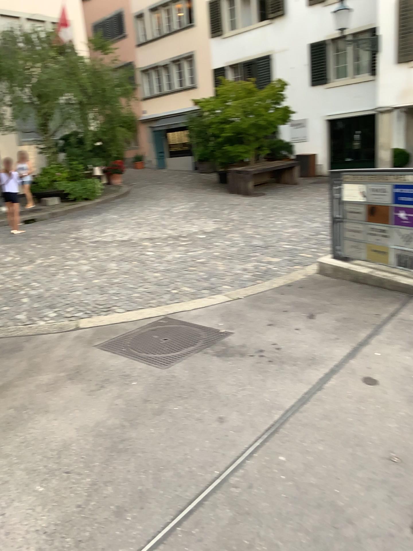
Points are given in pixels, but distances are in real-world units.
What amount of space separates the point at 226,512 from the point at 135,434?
74 centimetres

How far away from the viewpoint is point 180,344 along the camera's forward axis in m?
3.67

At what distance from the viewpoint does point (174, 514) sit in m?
1.86

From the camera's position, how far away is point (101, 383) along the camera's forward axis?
3.06 metres

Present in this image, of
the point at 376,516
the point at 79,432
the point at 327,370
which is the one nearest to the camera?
the point at 376,516

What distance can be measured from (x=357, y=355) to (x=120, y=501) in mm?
1872

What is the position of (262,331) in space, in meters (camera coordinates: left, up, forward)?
(-0.45, -0.47, 3.78)

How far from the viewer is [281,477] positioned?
2.02 m

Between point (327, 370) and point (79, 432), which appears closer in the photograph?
point (79, 432)

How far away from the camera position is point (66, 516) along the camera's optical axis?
1.90 meters

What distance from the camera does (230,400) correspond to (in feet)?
8.86

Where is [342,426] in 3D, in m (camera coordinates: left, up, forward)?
(-0.69, -0.78, 2.35)

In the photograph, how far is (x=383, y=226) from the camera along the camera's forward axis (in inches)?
177

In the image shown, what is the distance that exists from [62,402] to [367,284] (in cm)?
325

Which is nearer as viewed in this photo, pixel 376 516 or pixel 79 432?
pixel 376 516

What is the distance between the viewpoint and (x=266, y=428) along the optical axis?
2.39 m

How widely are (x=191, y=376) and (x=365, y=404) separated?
3.67 ft

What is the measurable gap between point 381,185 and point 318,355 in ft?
6.99

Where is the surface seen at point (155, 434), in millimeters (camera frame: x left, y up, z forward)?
(276, -847, 2410)

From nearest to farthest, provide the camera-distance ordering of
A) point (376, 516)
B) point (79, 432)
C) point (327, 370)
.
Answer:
point (376, 516)
point (79, 432)
point (327, 370)

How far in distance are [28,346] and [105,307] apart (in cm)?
107

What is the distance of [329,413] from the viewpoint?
2.47 m
